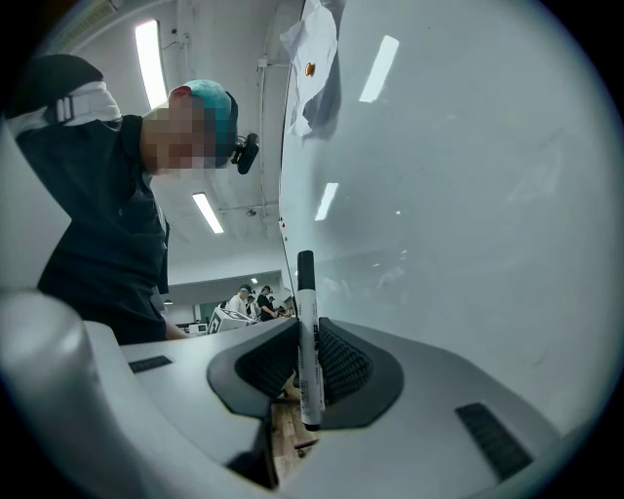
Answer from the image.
the depth at the spot at (278, 251), in centimetres? Just the number.
417.8
Range to the spot at (382, 234), in centimetres? Just the number.
13.9
I want to know how far the spot at (382, 234) is from the spot at (310, 180). (in centimetres) Just the number.
22.1
Tell me which of the spot at (187, 196) and the spot at (215, 291) is more distant from the lens.
spot at (215, 291)
